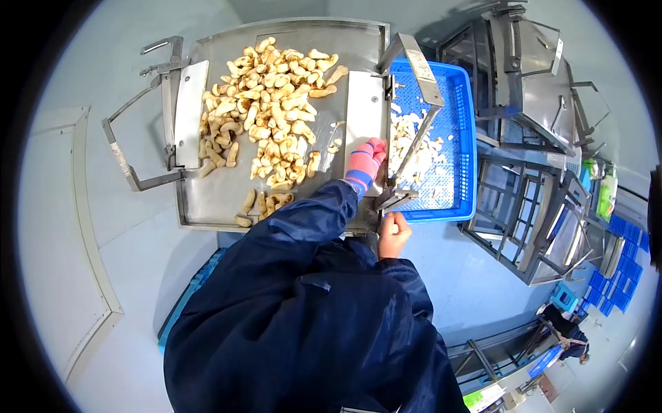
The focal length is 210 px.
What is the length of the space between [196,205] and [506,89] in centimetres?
114.0

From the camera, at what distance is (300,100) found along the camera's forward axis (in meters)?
0.422

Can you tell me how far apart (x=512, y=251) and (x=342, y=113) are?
3.773ft

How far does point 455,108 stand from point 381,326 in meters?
0.836

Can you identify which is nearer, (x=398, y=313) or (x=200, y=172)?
(x=398, y=313)

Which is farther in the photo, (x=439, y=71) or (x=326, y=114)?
(x=439, y=71)

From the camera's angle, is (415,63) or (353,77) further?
(353,77)

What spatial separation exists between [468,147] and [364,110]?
46.9cm

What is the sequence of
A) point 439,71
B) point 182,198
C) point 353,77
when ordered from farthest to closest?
1. point 439,71
2. point 182,198
3. point 353,77

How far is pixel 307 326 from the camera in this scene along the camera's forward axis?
0.171 metres

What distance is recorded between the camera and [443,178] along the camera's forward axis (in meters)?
0.753

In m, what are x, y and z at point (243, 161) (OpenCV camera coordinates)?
(-0.250, -0.147, 0.485)

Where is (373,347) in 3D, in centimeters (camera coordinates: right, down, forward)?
(3.1, 12.5, 17.8)

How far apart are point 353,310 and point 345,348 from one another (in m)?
0.048

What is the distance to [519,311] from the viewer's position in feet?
6.018

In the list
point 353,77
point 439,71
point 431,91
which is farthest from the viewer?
point 439,71

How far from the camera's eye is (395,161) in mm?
719

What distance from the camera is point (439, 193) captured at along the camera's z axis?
769mm

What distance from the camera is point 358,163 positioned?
424 millimetres

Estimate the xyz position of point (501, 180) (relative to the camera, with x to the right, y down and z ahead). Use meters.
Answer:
(1.238, -0.302, 1.296)

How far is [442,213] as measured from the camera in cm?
74.5

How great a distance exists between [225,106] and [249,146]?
0.413 feet

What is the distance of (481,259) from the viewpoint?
1517mm
